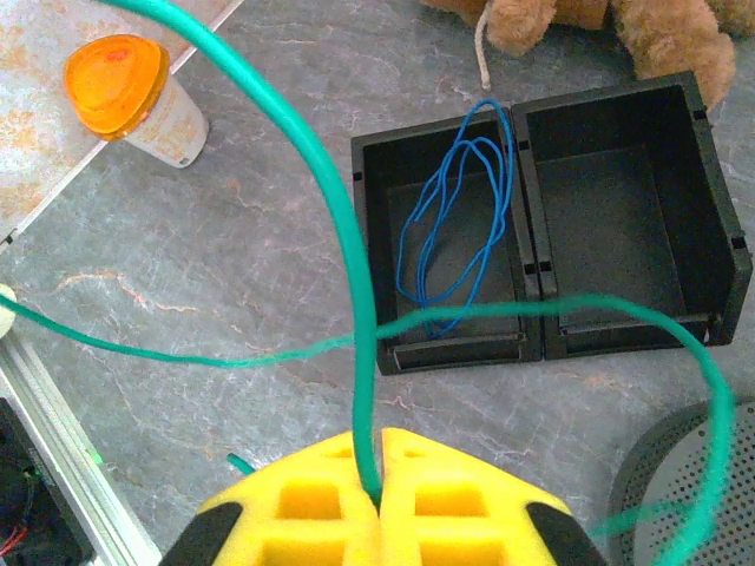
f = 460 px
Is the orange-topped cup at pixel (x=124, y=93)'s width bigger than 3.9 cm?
yes
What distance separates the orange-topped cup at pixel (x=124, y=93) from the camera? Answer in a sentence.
The orange-topped cup at pixel (x=124, y=93) sits about 38.9 cm away.
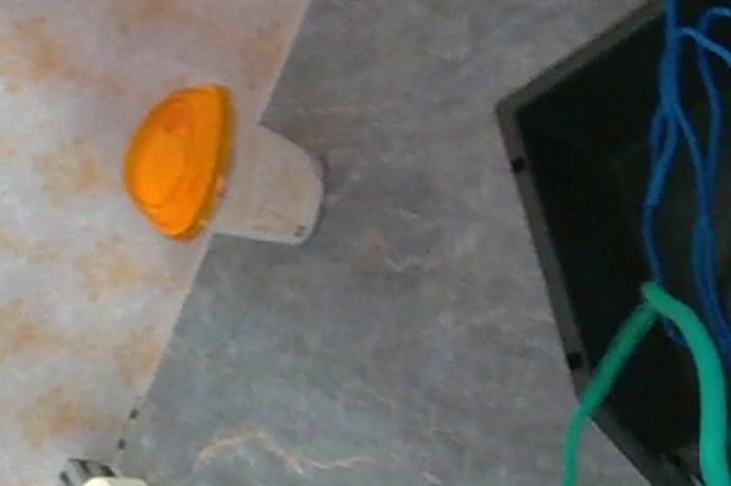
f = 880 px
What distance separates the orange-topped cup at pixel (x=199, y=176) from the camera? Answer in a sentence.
The orange-topped cup at pixel (x=199, y=176) sits about 51.9 cm away.
